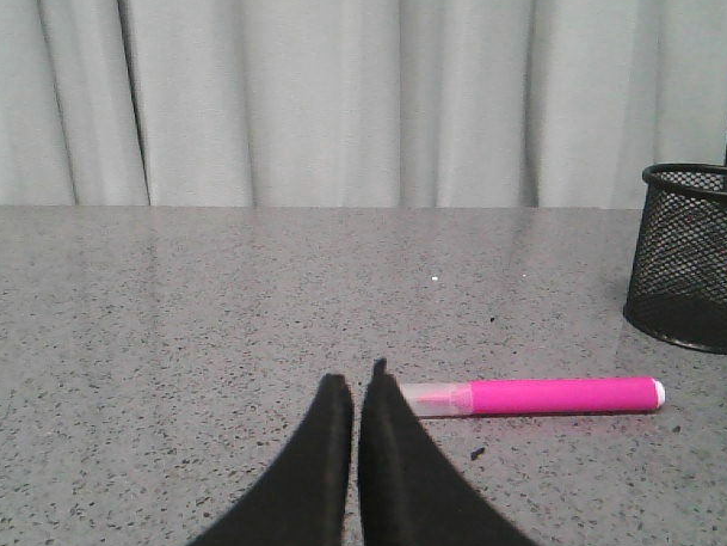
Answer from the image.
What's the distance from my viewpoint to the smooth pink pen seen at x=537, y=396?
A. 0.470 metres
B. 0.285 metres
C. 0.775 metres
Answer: B
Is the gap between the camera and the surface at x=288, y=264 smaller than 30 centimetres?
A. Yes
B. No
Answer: B
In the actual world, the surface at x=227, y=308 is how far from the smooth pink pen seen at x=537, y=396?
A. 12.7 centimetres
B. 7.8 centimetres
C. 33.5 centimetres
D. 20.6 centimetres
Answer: D
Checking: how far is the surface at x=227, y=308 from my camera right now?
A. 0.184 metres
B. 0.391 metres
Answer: B
